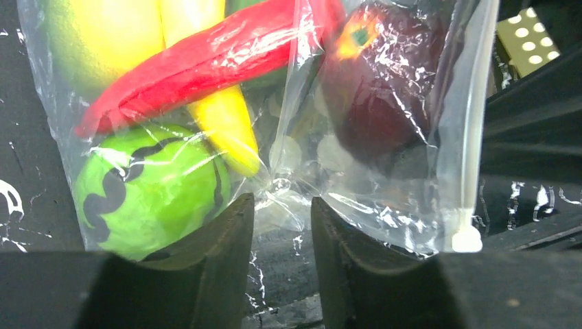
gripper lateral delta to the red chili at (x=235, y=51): 0.02 m to the left
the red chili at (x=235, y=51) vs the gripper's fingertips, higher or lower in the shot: higher
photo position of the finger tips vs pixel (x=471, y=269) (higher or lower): higher
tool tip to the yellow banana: 0.05 m
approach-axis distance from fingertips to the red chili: 0.04 m
